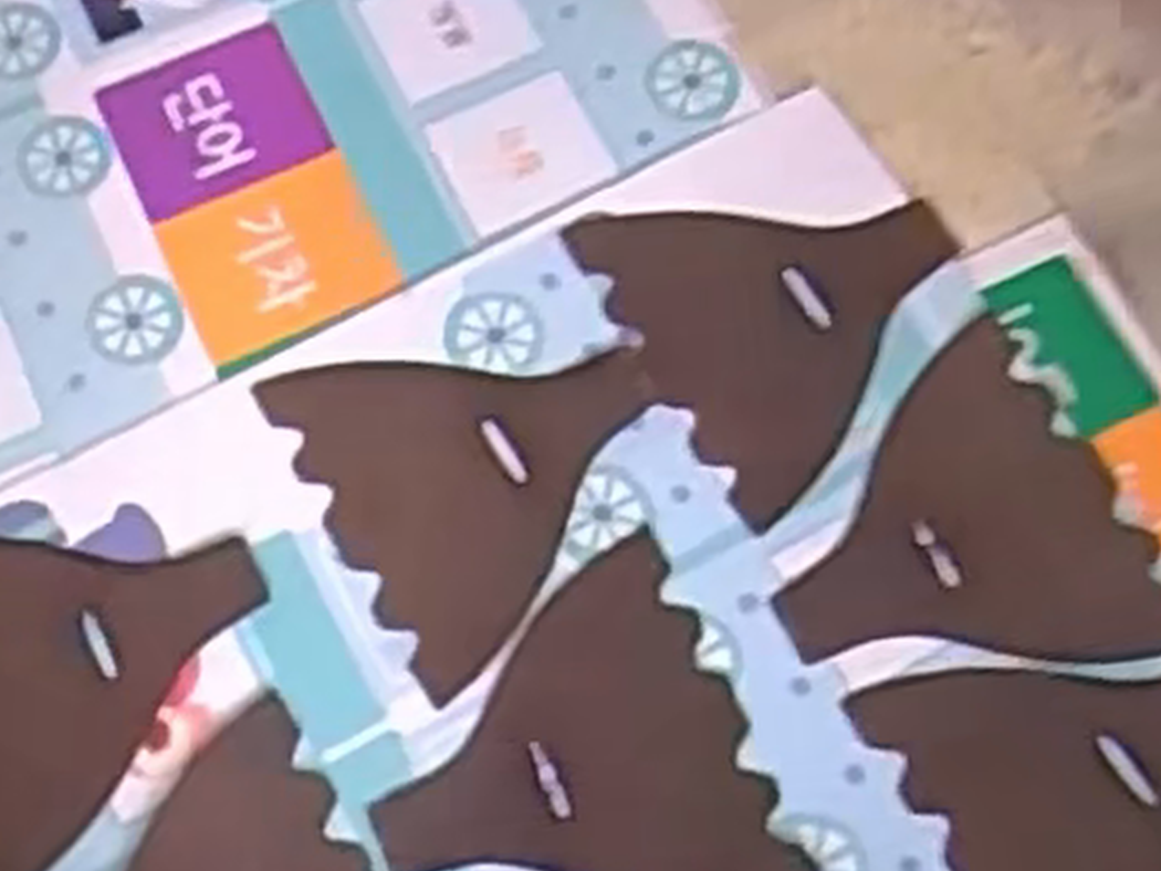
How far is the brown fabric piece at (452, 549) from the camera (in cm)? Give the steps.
Edge pixels: (253, 397), (650, 397)
True span ≈ 15.2 cm
Span in the image = 650 − 253 = 397 px
Focal length ≈ 1750 px
Distance = focal length × true span ÷ span in the image = 1750 × 15.2 ÷ 397 = 67.0 cm
